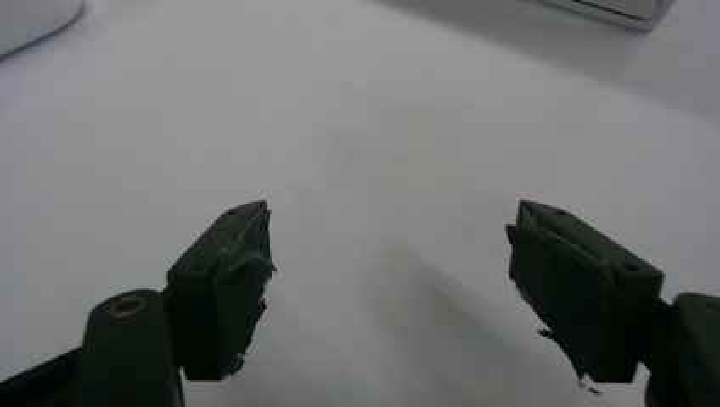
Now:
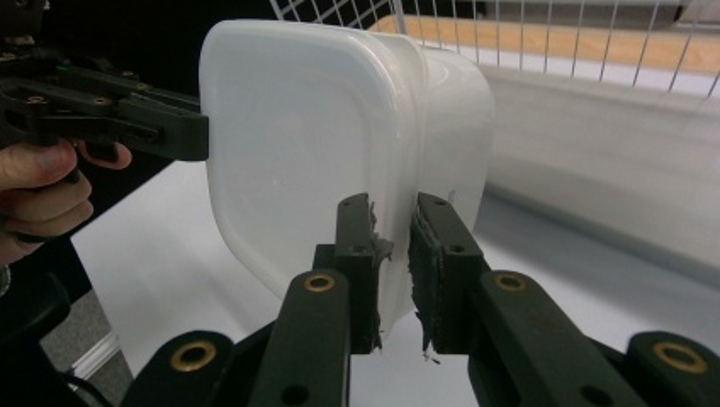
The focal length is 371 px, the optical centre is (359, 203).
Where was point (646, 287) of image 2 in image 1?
[508, 19]
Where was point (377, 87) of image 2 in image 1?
out of view
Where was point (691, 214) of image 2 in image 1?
out of view
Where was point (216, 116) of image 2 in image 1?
out of view
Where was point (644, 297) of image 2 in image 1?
[504, 28]
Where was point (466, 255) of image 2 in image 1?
on the gripper
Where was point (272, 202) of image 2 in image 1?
out of view
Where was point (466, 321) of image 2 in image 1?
on the gripper
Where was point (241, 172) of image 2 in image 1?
out of view
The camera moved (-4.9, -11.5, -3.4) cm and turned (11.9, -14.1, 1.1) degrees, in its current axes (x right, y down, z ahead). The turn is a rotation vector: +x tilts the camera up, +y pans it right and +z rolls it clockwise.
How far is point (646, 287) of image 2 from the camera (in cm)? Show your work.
Same point in image 1: (508, 19)
Lens distortion: small
With the camera's turn undone = (508, 19) rotated by (-11.9, 14.1, -1.1) degrees = (606, 86)
Parallax in y = 86 - 287 = -201 px
Pixels from centre = 86 - 203 = -117 px
Depth = (focal length * move down - pixels from centre * move ahead) / parallax = (371 * (-11.5) - (-117) * (-3.4)) / (-201) = (-4266.5 - 397.8) / (-201) = -4664.3 / (-201) = 23.2 cm
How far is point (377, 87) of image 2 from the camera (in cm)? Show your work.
Same point in image 1: out of view, so can't triangulate
Estimated depth ~ 10.1 cm
